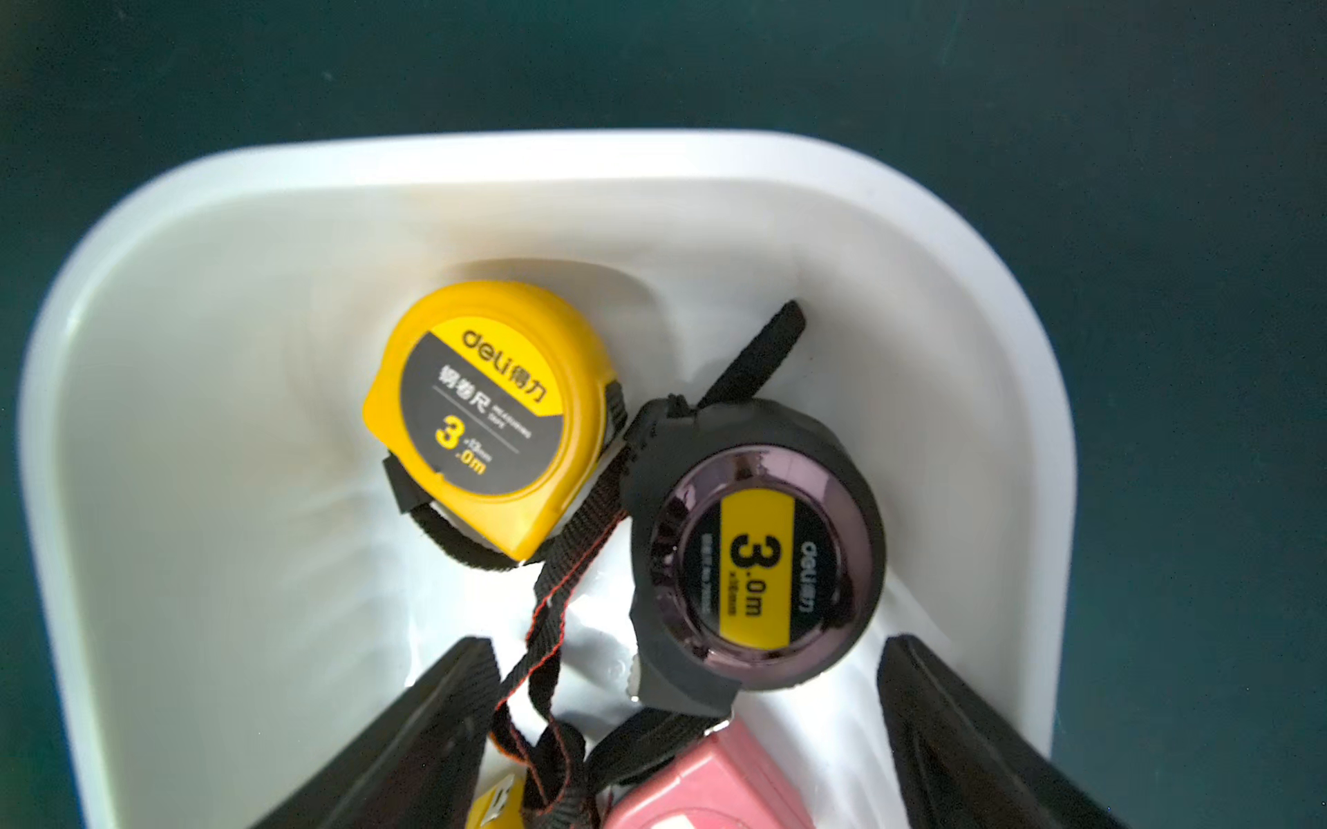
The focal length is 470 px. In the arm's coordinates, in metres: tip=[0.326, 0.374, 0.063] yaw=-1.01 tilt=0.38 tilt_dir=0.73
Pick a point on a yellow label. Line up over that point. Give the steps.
Yellow label: at (753, 510)
Where the gripper would land: (678, 653)
Offset right in the picture ≈ 0.015 m
Offset up in the picture ≈ 0.030 m
Picture right, in the arm's axes = (cos(yaw), sin(yaw)) = (cos(-1.01), sin(-1.01)) = (0.532, -0.847)
Picture up, in the arm's axes = (-sin(yaw), cos(yaw)) = (0.847, 0.532)
Move = offset right × picture right + offset up × picture up = 0.015 × (0.532, -0.847) + 0.030 × (0.847, 0.532) = (0.033, 0.003) m
Goal = tip + move = (0.326, 0.374) + (0.033, 0.003) = (0.359, 0.377) m
Distance to move = √(0.033² + 0.003²) = 0.033 m
Lined up to begin with (within 0.02 m)? 0.033 ≥ 0.02, so no
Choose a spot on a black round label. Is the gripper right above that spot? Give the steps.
Black round label: at (757, 559)
Where the gripper would land: (678, 653)
Offset right in the picture ≈ 0.016 m
Offset up in the picture ≈ 0.020 m
Picture right, in the arm's axes = (cos(yaw), sin(yaw)) = (cos(-1.01), sin(-1.01)) = (0.532, -0.847)
Picture up, in the arm's axes = (-sin(yaw), cos(yaw)) = (0.847, 0.532)
Move = offset right × picture right + offset up × picture up = 0.016 × (0.532, -0.847) + 0.020 × (0.847, 0.532) = (0.025, -0.003) m
Goal = tip + move = (0.326, 0.374) + (0.025, -0.003) = (0.351, 0.371) m
Distance to move = √(0.025² + (-0.003)²) = 0.025 m
Lined up (within 0.02 m)? 0.025 ≥ 0.02, so no
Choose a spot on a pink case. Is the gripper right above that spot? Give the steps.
Pink case: at (721, 787)
Where the gripper would land: (678, 653)
Offset right in the picture ≈ 0.010 m
Offset up in the picture ≈ -0.049 m
Picture right, in the arm's axes = (cos(yaw), sin(yaw)) = (cos(-1.01), sin(-1.01)) = (0.532, -0.847)
Picture up, in the arm's axes = (-sin(yaw), cos(yaw)) = (0.847, 0.532)
Move = offset right × picture right + offset up × picture up = 0.010 × (0.532, -0.847) + (-0.049) × (0.847, 0.532) = (-0.036, -0.035) m
Goal = tip + move = (0.326, 0.374) + (-0.036, -0.035) = (0.290, 0.339) m
Distance to move = √((-0.036)² + (-0.035)²) = 0.050 m
Lined up (within 0.02 m)? 0.050 ≥ 0.02, so no
